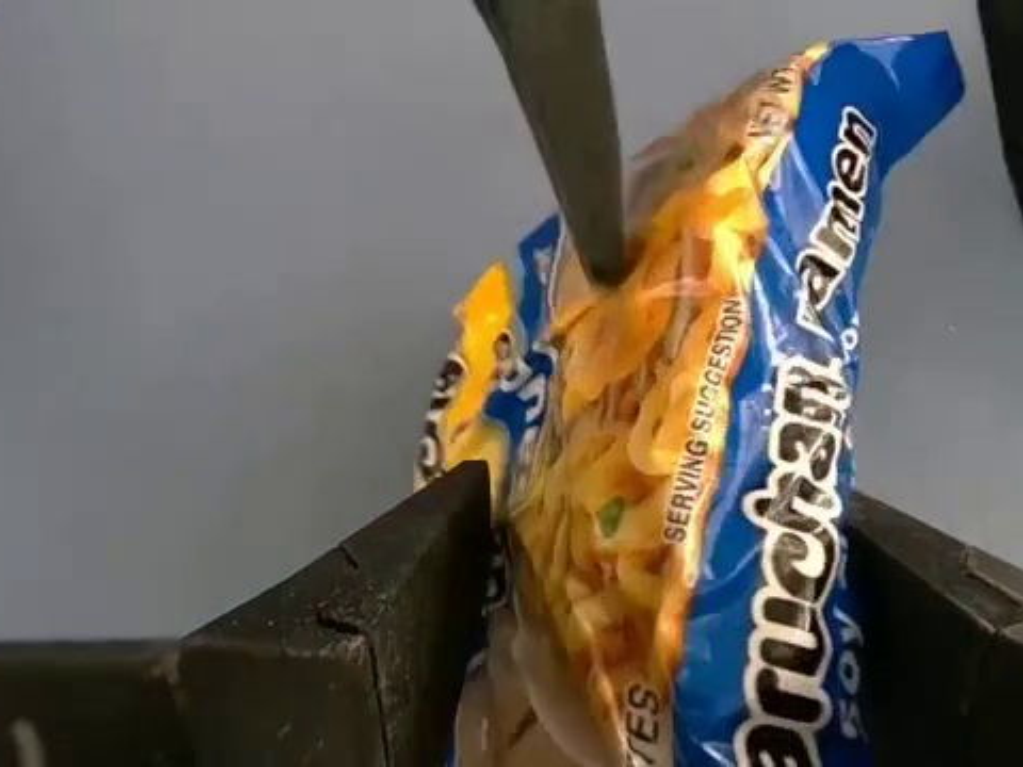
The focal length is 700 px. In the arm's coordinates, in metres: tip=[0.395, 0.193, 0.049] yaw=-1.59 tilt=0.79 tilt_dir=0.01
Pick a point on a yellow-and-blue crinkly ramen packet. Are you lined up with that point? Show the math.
Yellow-and-blue crinkly ramen packet: at (648, 397)
Going straight down, the gripper lands at: (644, 497)
Offset right in the image ≈ -0.002 m
Offset up in the image ≈ 0.001 m
Image right, in the arm's axes = (cos(yaw), sin(yaw)) = (cos(-1.59), sin(-1.59)) = (-0.019, -1.000)
Image up, in the arm's axes = (-sin(yaw), cos(yaw)) = (1.000, -0.019)
Move = offset right × image right + offset up × image up = -0.002 × (-0.019, -1.000) + 0.001 × (1.000, -0.019) = (0.001, 0.002) m
Target = tip + move = (0.395, 0.193) + (0.001, 0.002) = (0.396, 0.195) m
Length of the move = √(0.001² + 0.002²) = 0.002 m
Lined up (within 0.02 m)? 0.002 < 0.02, so yes
